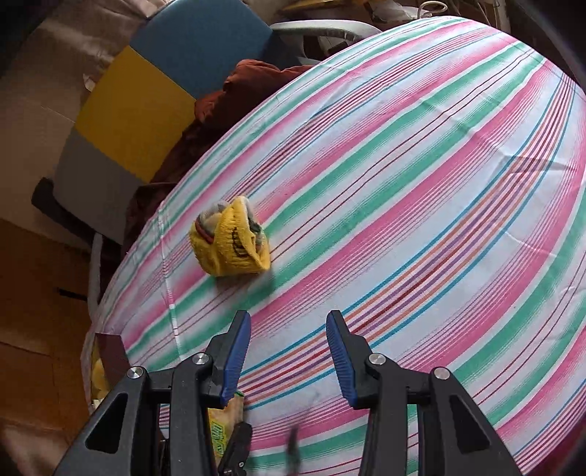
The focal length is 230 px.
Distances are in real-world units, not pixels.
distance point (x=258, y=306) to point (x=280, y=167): 13.7 centimetres
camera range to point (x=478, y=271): 10.5 centimetres
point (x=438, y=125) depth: 14.0 centimetres
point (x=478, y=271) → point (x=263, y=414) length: 18.9 centimetres
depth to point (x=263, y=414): 14.8 centimetres
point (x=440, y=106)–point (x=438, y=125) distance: 2.9 centimetres
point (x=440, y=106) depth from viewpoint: 14.1 centimetres
